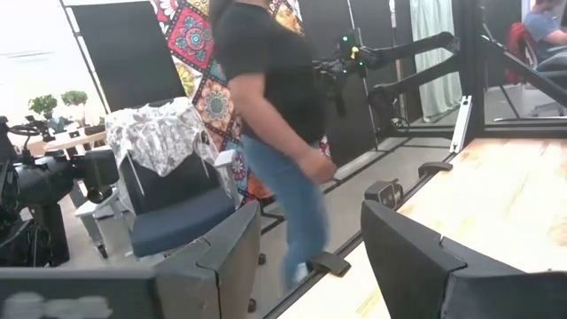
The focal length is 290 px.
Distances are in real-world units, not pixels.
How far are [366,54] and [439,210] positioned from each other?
508mm

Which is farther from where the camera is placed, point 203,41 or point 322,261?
point 203,41

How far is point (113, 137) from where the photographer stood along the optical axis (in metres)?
1.52

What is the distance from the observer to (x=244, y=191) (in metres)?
2.26

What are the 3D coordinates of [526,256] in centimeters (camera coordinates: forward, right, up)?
(32.4, 27.5, -10.8)

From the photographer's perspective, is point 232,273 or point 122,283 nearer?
point 122,283

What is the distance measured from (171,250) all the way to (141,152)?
55.5 cm

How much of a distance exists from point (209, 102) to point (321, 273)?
6.004 feet

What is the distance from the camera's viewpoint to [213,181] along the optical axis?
179.9 cm

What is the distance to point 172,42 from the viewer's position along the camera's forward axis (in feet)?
6.04

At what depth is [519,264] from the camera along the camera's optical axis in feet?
1.04

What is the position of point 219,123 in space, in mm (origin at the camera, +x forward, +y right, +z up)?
(2080, -471, 273)

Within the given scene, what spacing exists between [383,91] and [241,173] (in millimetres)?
1529

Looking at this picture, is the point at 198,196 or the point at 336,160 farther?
the point at 336,160

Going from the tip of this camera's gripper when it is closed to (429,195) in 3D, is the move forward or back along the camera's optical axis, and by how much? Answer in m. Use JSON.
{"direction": "forward", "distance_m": 0.394}

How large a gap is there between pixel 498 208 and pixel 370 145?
117.84 inches

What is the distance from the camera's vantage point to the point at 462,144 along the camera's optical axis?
0.68 meters

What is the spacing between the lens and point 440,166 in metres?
0.59

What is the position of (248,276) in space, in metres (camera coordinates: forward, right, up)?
(0.084, -0.011, -0.033)

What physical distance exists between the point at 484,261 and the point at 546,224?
42.7cm

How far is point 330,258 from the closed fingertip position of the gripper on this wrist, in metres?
0.31

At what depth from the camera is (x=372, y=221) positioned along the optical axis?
95mm

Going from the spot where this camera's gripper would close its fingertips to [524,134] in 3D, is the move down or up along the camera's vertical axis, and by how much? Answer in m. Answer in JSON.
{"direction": "up", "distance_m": 0.080}

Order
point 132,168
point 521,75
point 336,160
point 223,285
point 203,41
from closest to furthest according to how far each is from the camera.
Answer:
point 223,285 < point 521,75 < point 132,168 < point 203,41 < point 336,160

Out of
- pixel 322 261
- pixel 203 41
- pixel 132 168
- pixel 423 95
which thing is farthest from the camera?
pixel 423 95

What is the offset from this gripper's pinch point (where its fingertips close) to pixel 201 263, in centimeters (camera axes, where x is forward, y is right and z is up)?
(-4.9, -2.8, -0.3)

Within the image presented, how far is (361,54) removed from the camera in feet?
2.61
